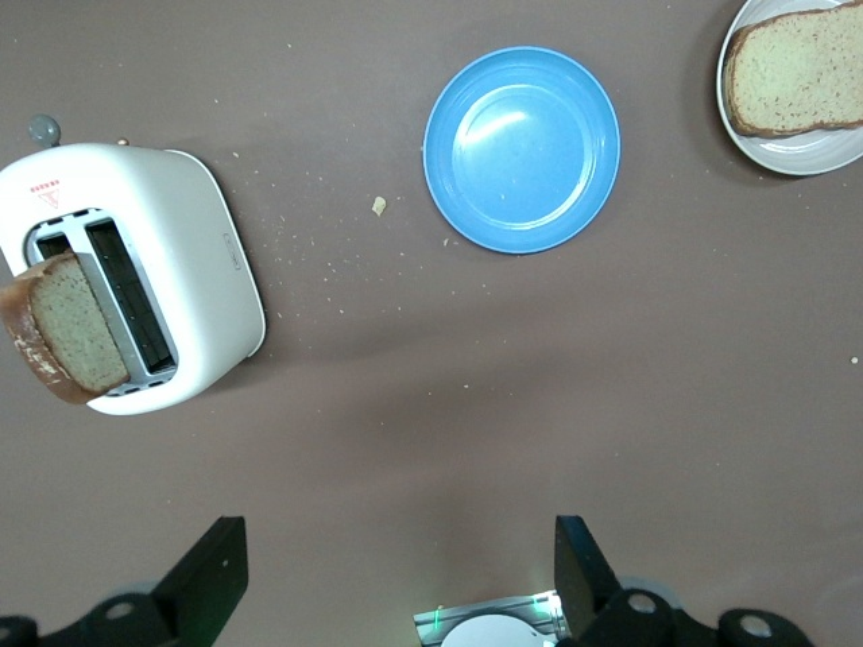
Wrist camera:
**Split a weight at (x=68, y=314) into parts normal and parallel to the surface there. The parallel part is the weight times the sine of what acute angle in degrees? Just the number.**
86

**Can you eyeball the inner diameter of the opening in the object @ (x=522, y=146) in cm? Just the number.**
19

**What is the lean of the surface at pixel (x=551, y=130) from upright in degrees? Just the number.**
87

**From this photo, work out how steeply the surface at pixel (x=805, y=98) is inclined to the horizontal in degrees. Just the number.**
3

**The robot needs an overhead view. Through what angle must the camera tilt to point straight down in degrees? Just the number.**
14

